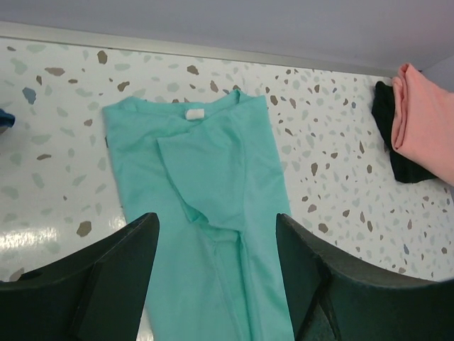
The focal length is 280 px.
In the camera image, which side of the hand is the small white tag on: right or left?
Left.
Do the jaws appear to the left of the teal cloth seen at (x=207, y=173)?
Nope.
